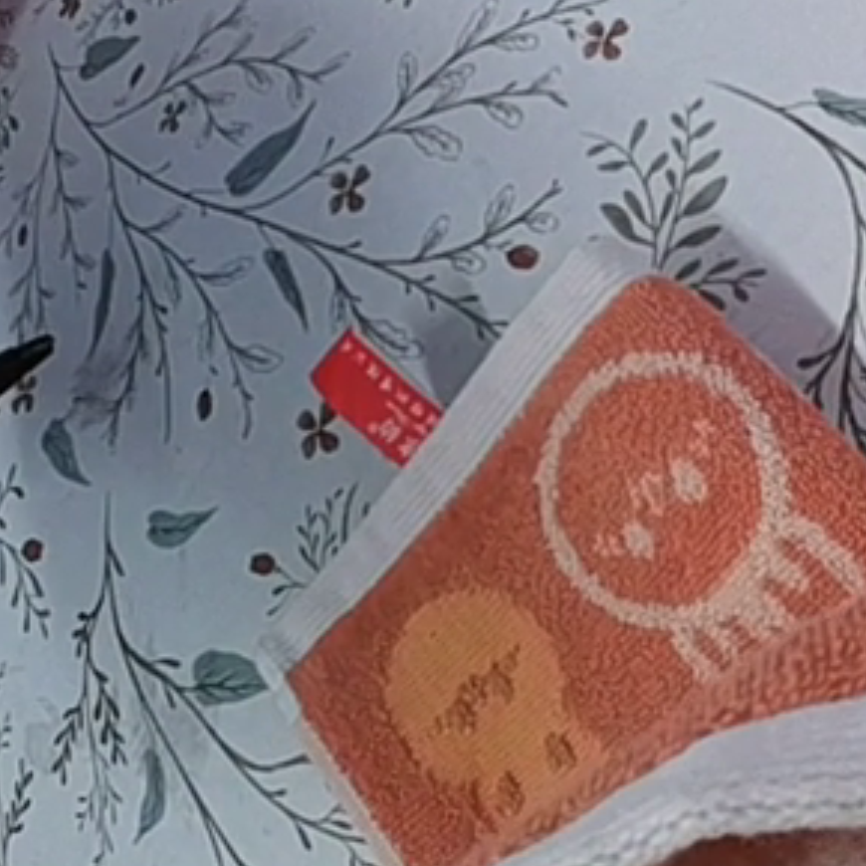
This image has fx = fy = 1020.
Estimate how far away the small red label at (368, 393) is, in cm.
21.3
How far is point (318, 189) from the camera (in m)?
0.260
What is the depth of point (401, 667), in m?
0.211
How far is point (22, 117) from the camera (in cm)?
35.9
